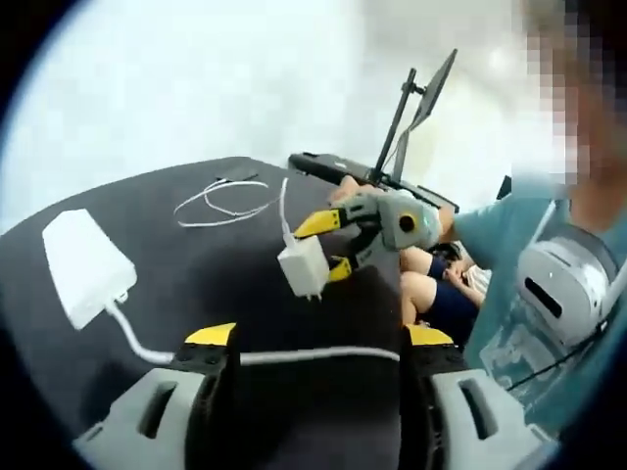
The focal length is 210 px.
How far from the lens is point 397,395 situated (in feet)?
0.495

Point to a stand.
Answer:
[428, 93]

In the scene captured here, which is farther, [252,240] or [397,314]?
[252,240]

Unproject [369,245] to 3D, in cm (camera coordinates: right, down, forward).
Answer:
(7.1, 1.3, 27.7)

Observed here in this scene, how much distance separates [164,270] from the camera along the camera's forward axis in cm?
19.9

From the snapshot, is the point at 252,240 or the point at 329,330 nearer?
the point at 329,330

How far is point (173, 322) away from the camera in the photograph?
0.151m

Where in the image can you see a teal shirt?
(509, 323)

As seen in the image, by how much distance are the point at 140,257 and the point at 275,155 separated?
1.058m

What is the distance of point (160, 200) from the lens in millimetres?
330

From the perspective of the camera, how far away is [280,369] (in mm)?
154

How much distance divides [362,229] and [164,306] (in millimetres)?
279

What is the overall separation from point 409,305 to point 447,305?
0.173 m

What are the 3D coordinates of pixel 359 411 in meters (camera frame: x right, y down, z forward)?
(0.037, 0.155, 0.131)

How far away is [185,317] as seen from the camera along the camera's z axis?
0.532 feet

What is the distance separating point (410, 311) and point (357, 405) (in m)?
0.725

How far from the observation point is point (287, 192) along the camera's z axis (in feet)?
1.907

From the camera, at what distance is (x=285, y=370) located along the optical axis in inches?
6.09
